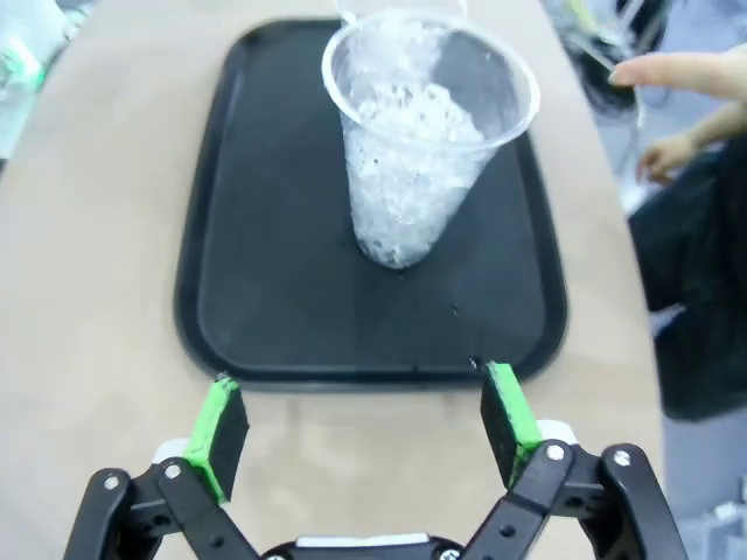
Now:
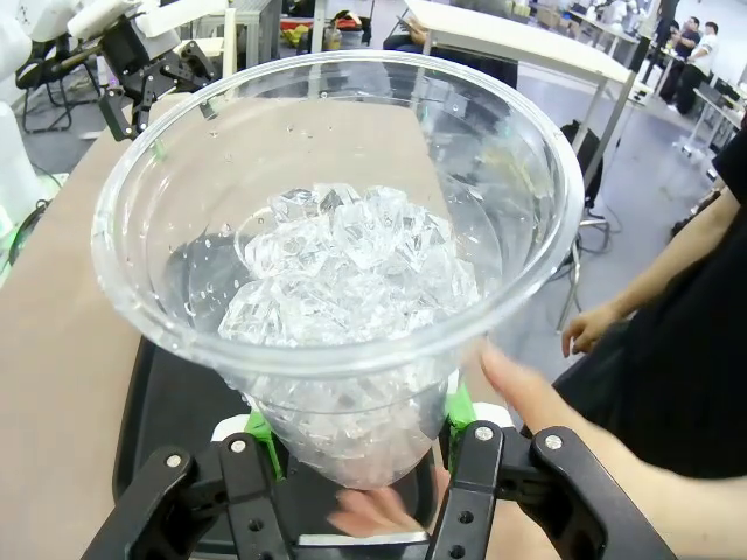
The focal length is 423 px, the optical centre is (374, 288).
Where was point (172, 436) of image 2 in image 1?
[249, 237]
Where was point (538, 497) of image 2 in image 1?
on the gripper
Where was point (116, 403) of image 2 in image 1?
[175, 206]
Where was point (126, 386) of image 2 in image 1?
[188, 186]
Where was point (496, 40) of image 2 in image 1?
out of view
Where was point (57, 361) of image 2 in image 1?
[100, 173]
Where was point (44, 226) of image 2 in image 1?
[77, 44]
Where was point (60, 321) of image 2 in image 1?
[101, 130]
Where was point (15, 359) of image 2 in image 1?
[48, 184]
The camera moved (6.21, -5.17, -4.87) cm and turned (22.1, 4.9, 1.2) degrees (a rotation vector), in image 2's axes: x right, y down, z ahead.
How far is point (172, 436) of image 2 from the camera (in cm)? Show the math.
Same point in image 1: (249, 237)
Lens distortion: too large to triangulate
Depth ≈ 31.9 cm
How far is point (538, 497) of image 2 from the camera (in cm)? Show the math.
Same point in image 1: it moves with the camera, so can't triangulate
Depth ≈ 9.0 cm
